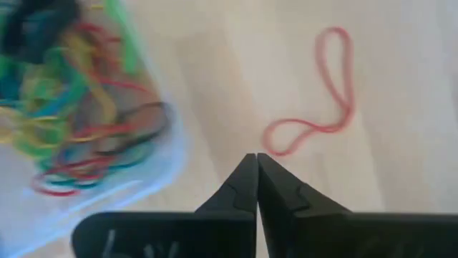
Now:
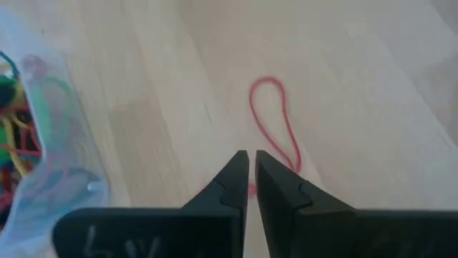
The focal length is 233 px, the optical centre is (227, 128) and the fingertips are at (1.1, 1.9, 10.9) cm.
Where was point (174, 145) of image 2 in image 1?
[247, 84]
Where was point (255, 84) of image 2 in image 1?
[323, 34]
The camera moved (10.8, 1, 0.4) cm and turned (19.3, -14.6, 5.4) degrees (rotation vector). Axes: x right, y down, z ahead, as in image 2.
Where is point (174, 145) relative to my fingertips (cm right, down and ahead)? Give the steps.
Match in image 1: (247, 84)
Lens distortion: small
Without the rotation = (247, 84) rotated by (-19.3, 14.6, -5.4) degrees = (309, 159)
Shift in x = 309 - 174 = 135 px
Pixels from centre = 309 - 227 = 82 px
Depth = (focal length * move right - pixels from centre * move ahead) / shift = (233 * 10.8 - 82 * 0.4) / 135 = (2516.4 - 32.8) / 135 = 2483.6 / 135 = 18.4 cm
Right of the camera = (x - centre x) * depth / focal length = (174 - 227) * 18.4 / 233 = -4.2 cm
Down from the camera = (y - centre y) * depth / focal length = (145 - 128) * 18.4 / 233 = 1.3 cm
Offset = (right, down, depth) - fingertips = (-4.2, 1.3, 18.4) - (1.1, 1.9, 10.9) = (-5.3, -0.6, 7.5) cm
Between the fingers? no
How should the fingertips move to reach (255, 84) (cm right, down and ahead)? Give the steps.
Match in image 1: (323, 34)
Lens distortion: small
Without the rotation = (323, 34) rotated by (-19.3, 14.6, -5.4) degrees = (383, 99)
Shift in x = 383 - 255 = 128 px
Pixels from centre = 383 - 227 = 156 px
Depth = (focal length * move right - pixels from centre * move ahead) / shift = (233 * 10.8 - 156 * 0.4) / 128 = (2516.4 - 62.4) / 128 = 2454 / 128 = 19.2 cm
Right of the camera = (x - centre x) * depth / focal length = (255 - 227) * 19.2 / 233 = 2.3 cm
Down from the camera = (y - centre y) * depth / focal length = (84 - 128) * 19.2 / 233 = -3.6 cm
Offset = (right, down, depth) - fingertips = (2.3, -3.6, 19.2) - (1.1, 1.9, 10.9) = (1.2, -5.5, 8.3) cm
Between the fingers? no
